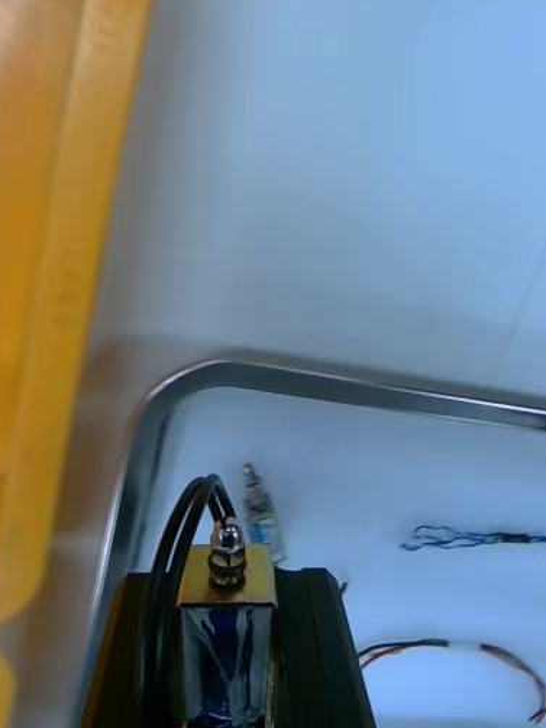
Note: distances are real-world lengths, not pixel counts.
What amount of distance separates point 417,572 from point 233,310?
0.190 m

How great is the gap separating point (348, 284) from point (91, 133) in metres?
0.140

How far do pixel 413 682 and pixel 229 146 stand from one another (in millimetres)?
334

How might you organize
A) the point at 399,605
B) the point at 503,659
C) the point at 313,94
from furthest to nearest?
the point at 503,659 > the point at 399,605 > the point at 313,94

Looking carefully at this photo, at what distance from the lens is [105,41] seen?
13.7cm

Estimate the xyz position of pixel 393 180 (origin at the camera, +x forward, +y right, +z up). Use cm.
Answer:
(24.1, 5.1, 7.8)

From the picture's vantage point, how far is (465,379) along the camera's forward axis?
291 millimetres

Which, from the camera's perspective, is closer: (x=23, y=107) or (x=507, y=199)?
(x=23, y=107)

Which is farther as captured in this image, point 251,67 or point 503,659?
point 503,659

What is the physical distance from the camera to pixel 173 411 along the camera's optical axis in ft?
0.830

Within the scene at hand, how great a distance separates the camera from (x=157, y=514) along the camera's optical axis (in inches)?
10.66

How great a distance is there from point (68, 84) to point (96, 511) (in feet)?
0.627

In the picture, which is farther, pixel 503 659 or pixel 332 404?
pixel 503 659

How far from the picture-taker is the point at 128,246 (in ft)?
0.732

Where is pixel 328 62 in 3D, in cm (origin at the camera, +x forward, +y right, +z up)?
(21.5, 2.2, 11.7)

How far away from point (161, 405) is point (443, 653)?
252 millimetres

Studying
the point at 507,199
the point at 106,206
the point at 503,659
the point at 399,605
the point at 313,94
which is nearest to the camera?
the point at 106,206

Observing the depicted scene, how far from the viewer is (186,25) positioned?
7.76 inches

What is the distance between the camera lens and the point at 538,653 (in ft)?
1.258

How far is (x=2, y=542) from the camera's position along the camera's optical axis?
0.187 meters

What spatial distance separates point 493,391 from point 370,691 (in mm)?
201

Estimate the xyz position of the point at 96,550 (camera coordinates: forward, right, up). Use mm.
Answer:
(273, -85, -89)

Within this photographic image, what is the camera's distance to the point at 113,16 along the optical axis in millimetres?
135
